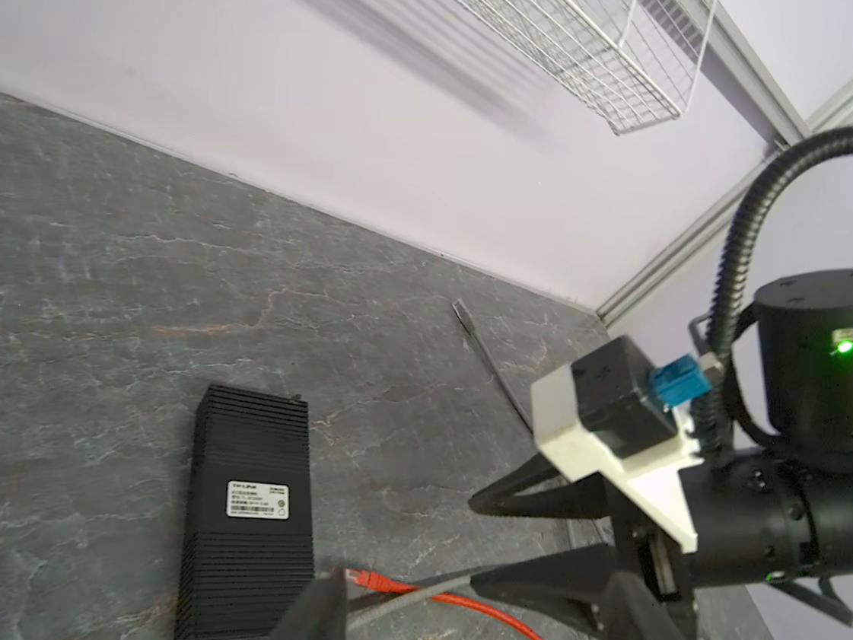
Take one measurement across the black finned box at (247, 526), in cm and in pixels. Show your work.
Physical size ≈ 6.9 cm
Edge pixels: (186, 520), (311, 533)
Size in the image = sqrt((311 - 186)^2 + (533 - 520)^2) = 126 px
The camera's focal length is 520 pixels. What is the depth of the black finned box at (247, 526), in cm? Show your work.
Distance = focal length * physical size / size in the image = 520 * 6.9 / 126 = 28.5 cm
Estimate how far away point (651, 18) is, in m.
0.564
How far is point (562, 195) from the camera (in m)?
0.723
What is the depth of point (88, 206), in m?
0.382
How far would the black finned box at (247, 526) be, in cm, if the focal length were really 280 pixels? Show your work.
Distance = focal length * physical size / size in the image = 280 * 6.9 / 126 = 15.3 cm
